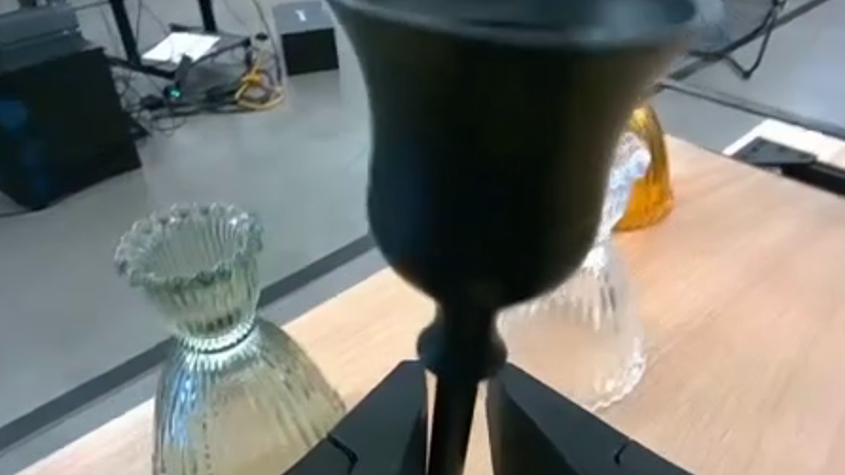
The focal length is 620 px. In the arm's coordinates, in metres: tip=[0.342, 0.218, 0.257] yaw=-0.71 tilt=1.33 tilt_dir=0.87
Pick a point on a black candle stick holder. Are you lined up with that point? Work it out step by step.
Black candle stick holder: pixel (512, 105)
Where the gripper would land, going straight down: (459, 387)
Gap right in the picture ≈ 0.001 m
Gap up in the picture ≈ -0.023 m (as if seen from straight overhead; perspective puts the point's pixel above the landing spot)
Picture right, in the arm's axes = (cos(yaw), sin(yaw)) = (cos(-0.71), sin(-0.71)) = (0.758, -0.652)
Picture up, in the arm's axes = (-sin(yaw), cos(yaw)) = (0.652, 0.758)
Move = gap right · picture right + gap up · picture up = 0.001 · (0.758, -0.652) + (-0.023) · (0.652, 0.758) = (-0.014, -0.018) m
Target = tip + move = (0.342, 0.218) + (-0.014, -0.018) = (0.328, 0.200) m
Length of the move = √((-0.014)² + (-0.018)²) = 0.023 m
Lined up (within 0.02 m)? 0.023 ≥ 0.02, so no
